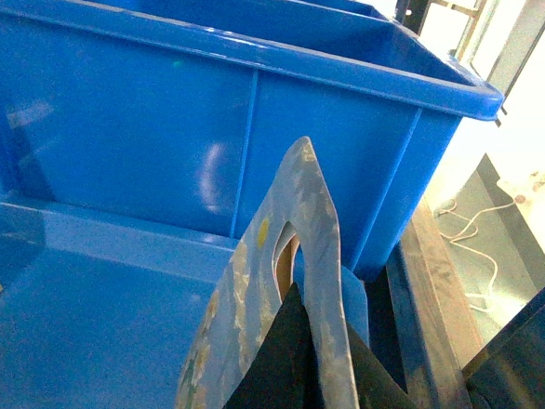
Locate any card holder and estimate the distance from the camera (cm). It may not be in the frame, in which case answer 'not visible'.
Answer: not visible
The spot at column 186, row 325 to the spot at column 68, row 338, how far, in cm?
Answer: approximately 7.4 cm
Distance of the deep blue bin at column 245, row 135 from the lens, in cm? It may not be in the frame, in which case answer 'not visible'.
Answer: approximately 24.5 cm
